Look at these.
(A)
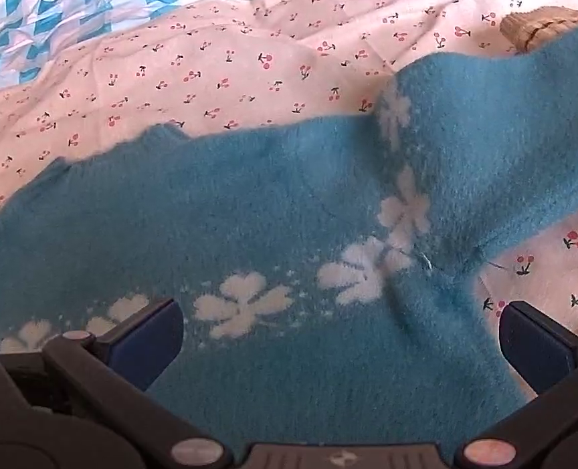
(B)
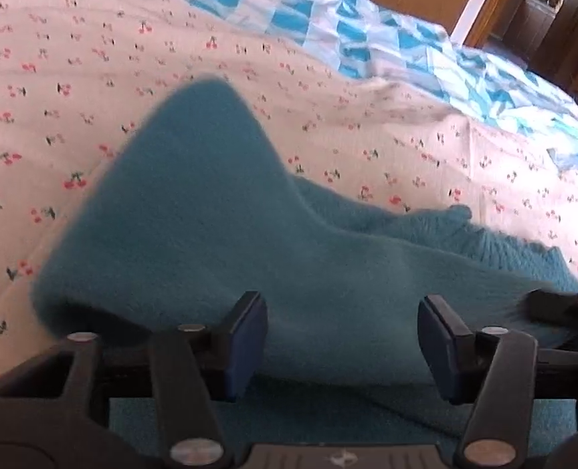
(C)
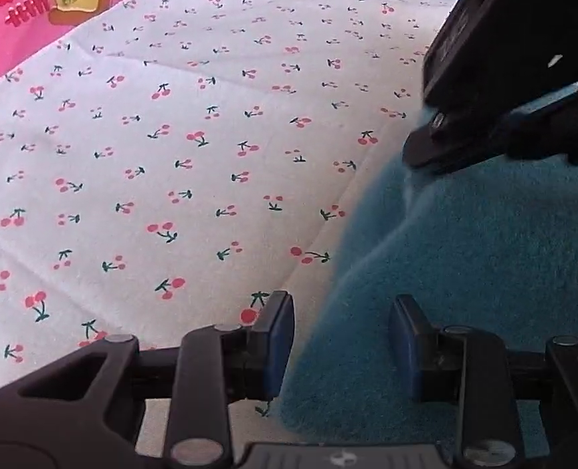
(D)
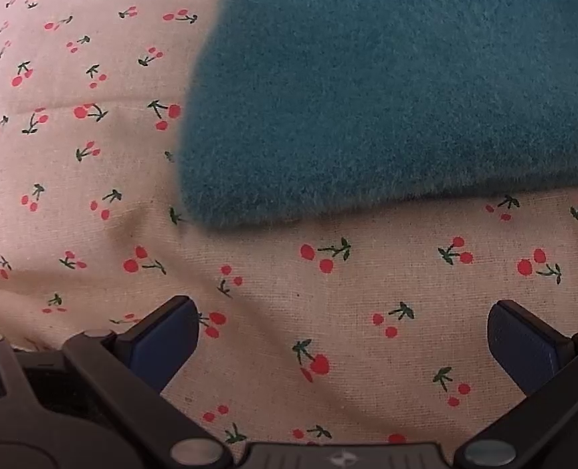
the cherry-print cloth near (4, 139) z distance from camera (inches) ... 8.1
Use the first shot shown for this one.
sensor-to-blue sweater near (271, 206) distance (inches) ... 12.8
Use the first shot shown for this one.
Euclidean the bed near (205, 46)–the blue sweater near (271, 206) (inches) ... 9.2
